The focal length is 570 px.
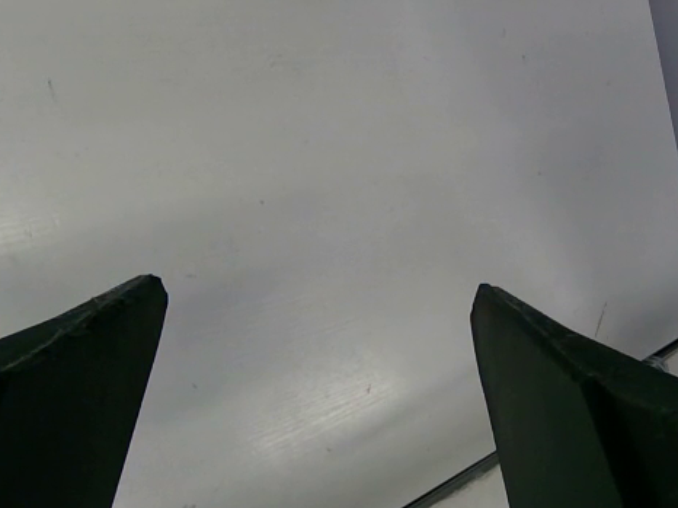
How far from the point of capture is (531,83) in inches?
23.54

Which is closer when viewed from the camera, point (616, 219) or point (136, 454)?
point (136, 454)

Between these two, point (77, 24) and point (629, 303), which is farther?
point (629, 303)

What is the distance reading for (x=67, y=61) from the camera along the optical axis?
364 millimetres

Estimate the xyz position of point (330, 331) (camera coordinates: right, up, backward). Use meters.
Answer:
(-0.006, -0.062, -0.464)

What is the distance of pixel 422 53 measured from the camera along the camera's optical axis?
0.520 m

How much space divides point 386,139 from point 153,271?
0.228 m

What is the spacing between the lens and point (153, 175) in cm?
39.2

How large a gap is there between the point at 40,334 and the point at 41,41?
0.325 m

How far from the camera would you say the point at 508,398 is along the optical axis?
0.392 ft

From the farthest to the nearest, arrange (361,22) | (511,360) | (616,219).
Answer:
(616,219), (361,22), (511,360)

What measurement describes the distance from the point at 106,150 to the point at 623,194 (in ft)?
1.895

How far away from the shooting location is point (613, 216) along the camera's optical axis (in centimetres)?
66.4

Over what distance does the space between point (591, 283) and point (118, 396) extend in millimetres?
611

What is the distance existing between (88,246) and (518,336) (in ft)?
1.067

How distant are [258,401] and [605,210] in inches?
18.16

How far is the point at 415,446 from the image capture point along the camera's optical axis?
0.506 metres

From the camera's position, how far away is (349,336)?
0.473 metres

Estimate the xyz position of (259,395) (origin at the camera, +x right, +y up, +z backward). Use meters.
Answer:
(-0.059, -0.105, -0.430)

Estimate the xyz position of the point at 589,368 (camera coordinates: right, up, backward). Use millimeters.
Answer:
(39, -18, -89)

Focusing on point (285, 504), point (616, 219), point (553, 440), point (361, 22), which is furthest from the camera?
point (616, 219)

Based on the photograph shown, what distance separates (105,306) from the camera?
0.119 meters
